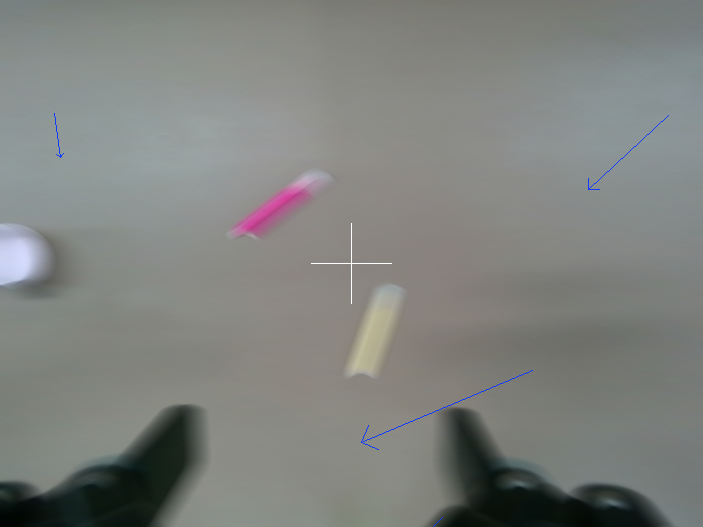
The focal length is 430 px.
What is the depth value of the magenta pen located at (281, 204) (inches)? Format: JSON {"value_in": 21.9}
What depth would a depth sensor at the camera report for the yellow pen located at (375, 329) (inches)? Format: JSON {"value_in": 22.7}
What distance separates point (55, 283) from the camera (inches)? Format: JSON {"value_in": 23.5}
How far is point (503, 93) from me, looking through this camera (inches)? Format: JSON {"value_in": 20.7}
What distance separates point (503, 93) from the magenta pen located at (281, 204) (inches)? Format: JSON {"value_in": 12.3}
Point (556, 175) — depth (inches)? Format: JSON {"value_in": 21.2}
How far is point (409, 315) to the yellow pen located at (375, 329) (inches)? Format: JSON {"value_in": 2.0}
